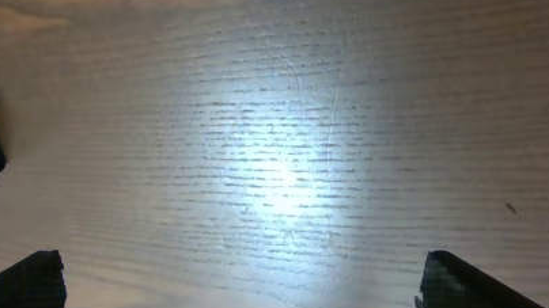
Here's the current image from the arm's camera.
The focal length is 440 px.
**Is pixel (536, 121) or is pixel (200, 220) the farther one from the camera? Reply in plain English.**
Farther: pixel (200, 220)

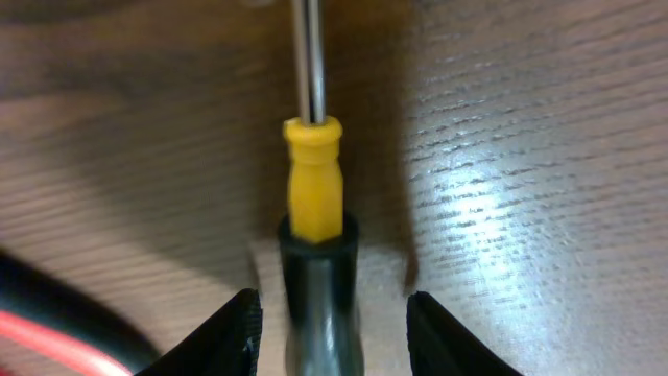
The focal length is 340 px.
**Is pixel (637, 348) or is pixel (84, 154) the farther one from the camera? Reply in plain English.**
Farther: pixel (637, 348)

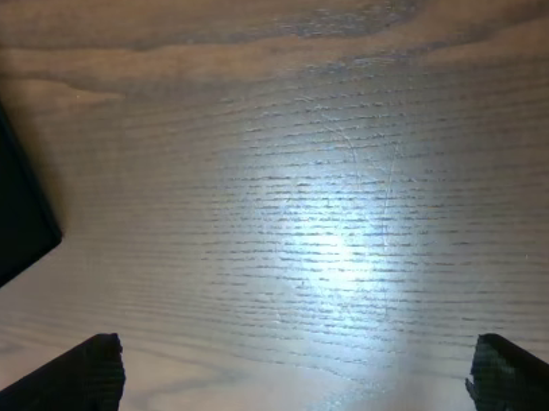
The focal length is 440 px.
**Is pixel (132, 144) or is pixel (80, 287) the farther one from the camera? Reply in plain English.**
Farther: pixel (80, 287)

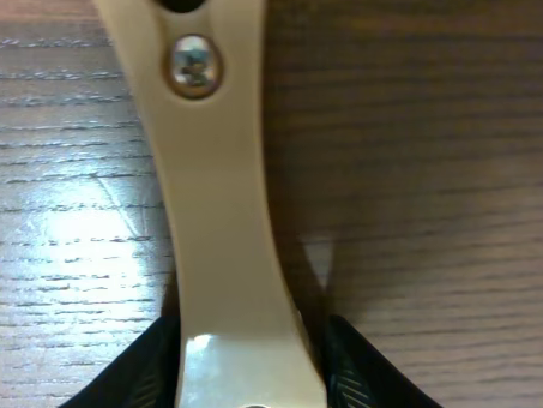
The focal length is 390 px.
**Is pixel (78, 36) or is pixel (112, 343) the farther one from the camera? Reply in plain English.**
Farther: pixel (112, 343)

